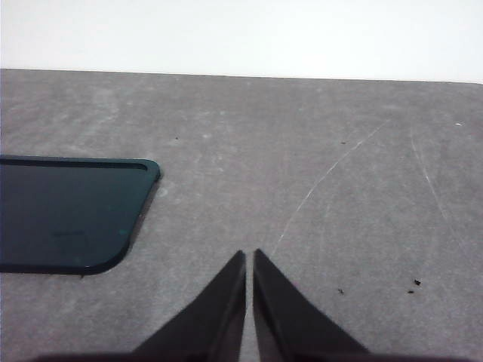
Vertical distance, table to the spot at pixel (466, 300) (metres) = 0.000
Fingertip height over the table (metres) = 0.116
